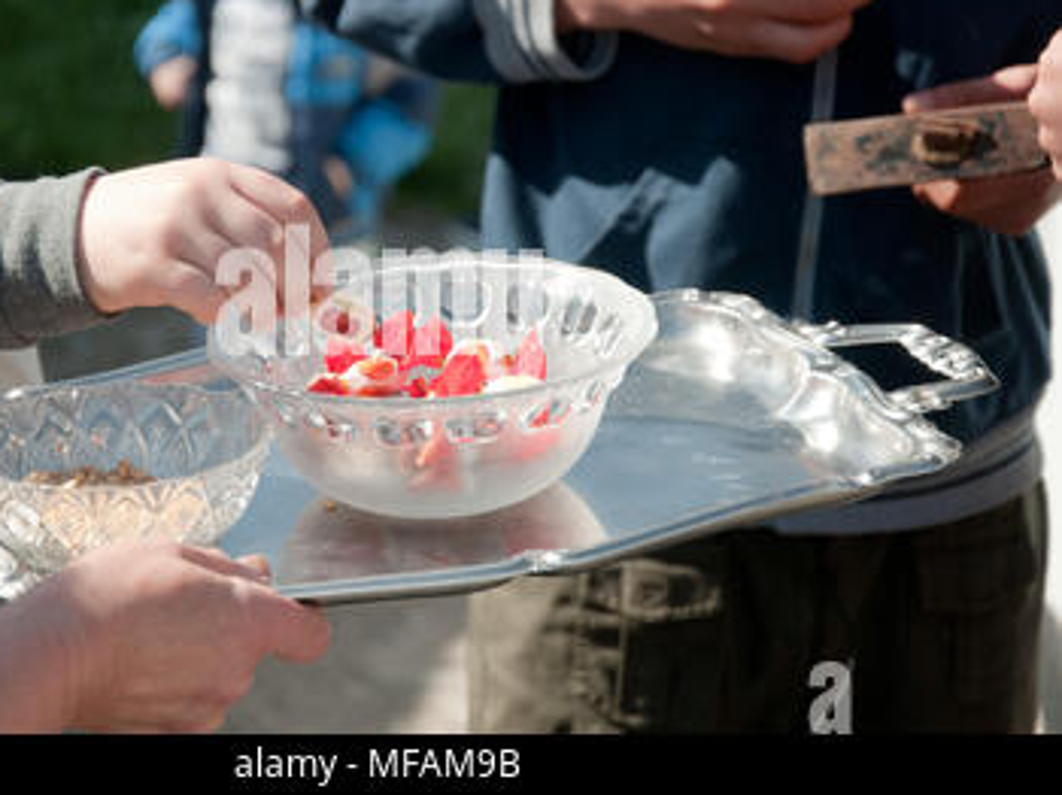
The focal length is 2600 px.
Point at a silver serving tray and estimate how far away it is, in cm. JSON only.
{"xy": [614, 502], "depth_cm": 116.2}
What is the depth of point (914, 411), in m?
1.202
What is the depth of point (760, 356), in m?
1.290
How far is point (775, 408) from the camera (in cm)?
124.3
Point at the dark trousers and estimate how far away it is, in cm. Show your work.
Pixel: (778, 629)
Edge pixels: (474, 659), (1039, 605)
Size in pixels = sqrt((1039 - 474)^2 + (659 - 605)^2) = 568 px
Real size ≈ 31.9 cm
Depth = focal length * real size / size in pixels = 2600 * 31.9 / 568 = 146.0 cm
